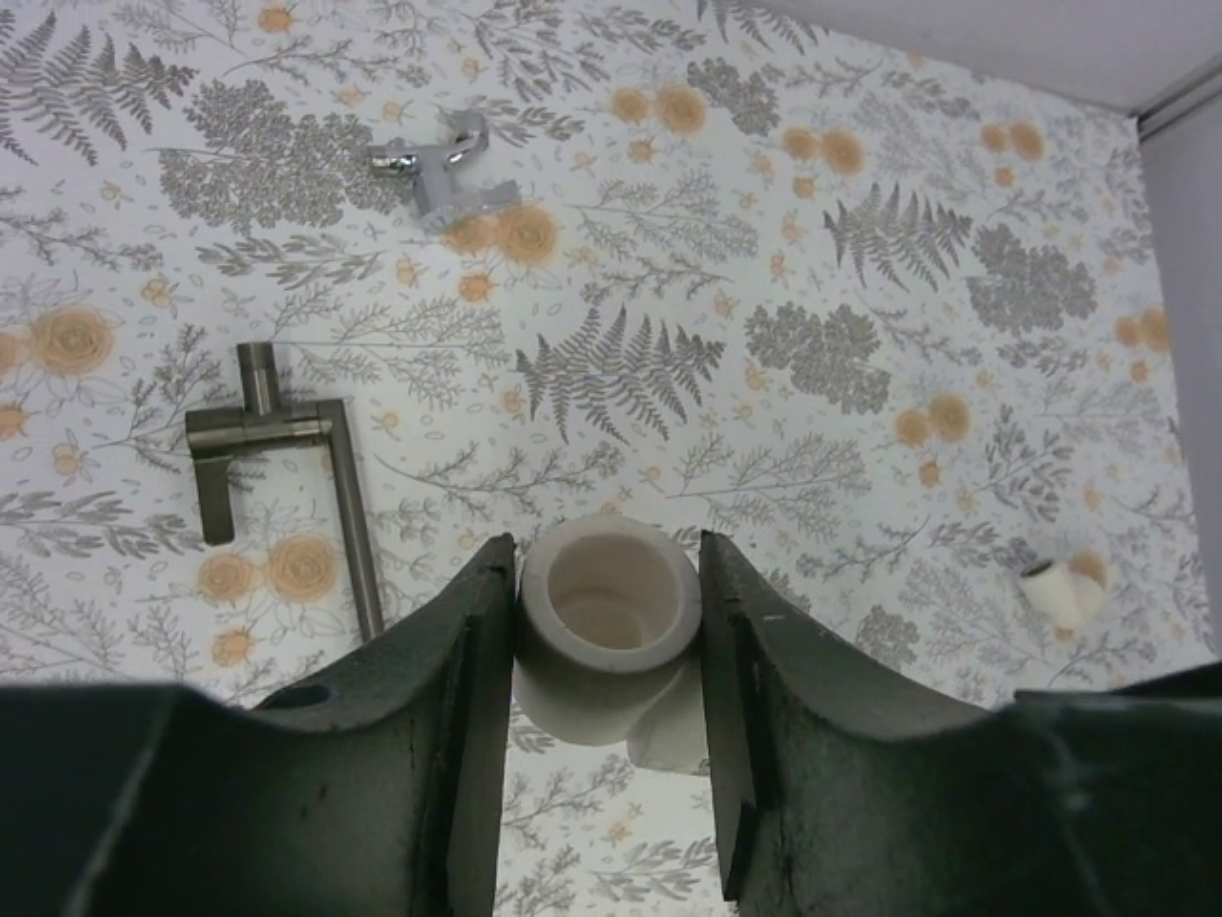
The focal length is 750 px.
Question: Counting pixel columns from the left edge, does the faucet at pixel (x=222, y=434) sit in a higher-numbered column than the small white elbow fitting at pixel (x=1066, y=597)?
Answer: no

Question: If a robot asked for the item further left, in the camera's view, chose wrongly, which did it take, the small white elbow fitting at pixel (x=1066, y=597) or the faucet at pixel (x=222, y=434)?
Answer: the small white elbow fitting

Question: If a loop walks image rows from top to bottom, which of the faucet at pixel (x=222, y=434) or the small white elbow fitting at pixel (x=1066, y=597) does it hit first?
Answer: the faucet

